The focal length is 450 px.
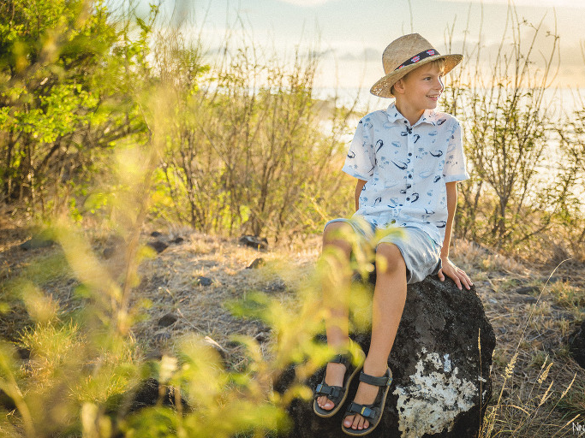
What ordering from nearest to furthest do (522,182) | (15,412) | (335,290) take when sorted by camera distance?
(335,290), (15,412), (522,182)

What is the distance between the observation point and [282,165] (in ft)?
22.3

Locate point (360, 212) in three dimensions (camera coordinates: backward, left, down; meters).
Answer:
(-2.66, -0.40, -0.04)

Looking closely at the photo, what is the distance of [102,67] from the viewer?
572 cm

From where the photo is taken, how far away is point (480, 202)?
5916 mm

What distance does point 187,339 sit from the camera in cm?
331

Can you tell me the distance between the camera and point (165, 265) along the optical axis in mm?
4615

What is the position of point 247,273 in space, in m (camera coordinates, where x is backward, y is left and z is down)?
(-4.32, 0.43, 0.53)

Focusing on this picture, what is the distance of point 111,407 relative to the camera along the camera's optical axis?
2.00 m

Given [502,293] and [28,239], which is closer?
[502,293]

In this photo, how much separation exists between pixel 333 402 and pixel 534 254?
4.04 m

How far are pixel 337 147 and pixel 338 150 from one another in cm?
6

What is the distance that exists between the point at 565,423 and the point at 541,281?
6.04ft

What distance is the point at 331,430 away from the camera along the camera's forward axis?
6.73 feet

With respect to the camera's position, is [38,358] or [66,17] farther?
[66,17]

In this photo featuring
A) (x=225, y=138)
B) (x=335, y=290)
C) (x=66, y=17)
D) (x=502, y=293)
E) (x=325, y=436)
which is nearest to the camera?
(x=335, y=290)

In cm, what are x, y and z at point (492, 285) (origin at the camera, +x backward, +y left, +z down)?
(-388, -173, 58)

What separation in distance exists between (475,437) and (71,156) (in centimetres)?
665

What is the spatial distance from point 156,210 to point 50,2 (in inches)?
117

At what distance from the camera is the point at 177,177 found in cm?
679

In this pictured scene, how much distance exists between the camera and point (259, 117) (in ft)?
21.5

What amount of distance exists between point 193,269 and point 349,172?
7.45 ft

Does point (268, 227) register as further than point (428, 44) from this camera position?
Yes
